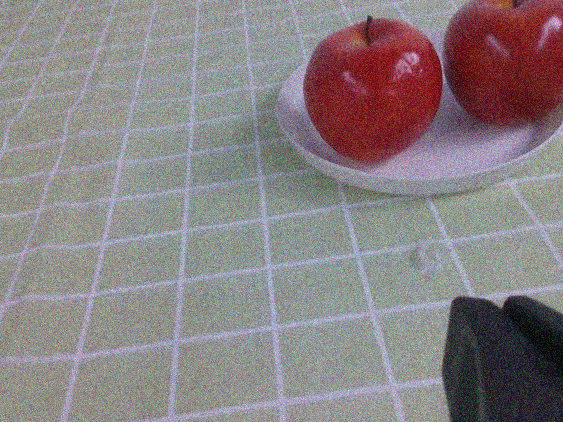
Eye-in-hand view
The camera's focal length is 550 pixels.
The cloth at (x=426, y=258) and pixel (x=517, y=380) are 0.22 m apart.
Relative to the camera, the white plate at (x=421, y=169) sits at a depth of 0.34 m.
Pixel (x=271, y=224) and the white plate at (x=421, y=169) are 0.10 m apart.
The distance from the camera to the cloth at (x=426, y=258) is 0.29 m.
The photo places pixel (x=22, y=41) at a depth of 0.57 m.
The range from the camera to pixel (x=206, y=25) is 0.55 m.
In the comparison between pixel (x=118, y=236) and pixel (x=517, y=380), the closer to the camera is pixel (x=517, y=380).
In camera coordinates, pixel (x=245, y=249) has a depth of 0.31 m.
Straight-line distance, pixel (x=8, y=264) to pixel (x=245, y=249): 0.14 m.
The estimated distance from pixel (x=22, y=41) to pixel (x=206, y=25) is 0.19 m.
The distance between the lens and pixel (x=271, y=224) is 0.32 m.
